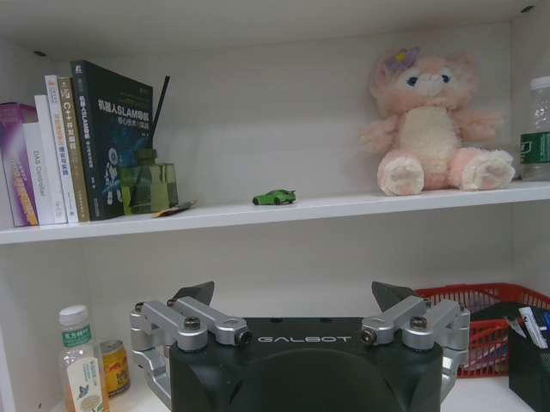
(1) What's the camera's distance to the pink plush at (432,125)?
(A) 60 cm
(B) 35 cm
Solution: (A)
(2) Need depth of the books at (64,147) from the camera.
(A) 163 cm
(B) 54 cm
(C) 79 cm
(D) 113 cm
Solution: (B)
(3) What depth would a depth sensor at the camera report for the green toy car at (273,196)?
(A) 109 cm
(B) 57 cm
(C) 29 cm
(D) 15 cm
Solution: (B)
(4) Along the viewing direction, how far away is the point at (372,340)?
(A) 5 cm
(B) 14 cm
(C) 22 cm
(D) 8 cm
Solution: (B)
(5) What's the range from the camera to the point at (87,271)?
(A) 76 cm
(B) 129 cm
(C) 373 cm
(D) 220 cm
Solution: (A)
(6) Can you tell how far the point at (455,186) is from the camera?
(A) 41 cm
(B) 112 cm
(C) 57 cm
(D) 80 cm
Solution: (C)
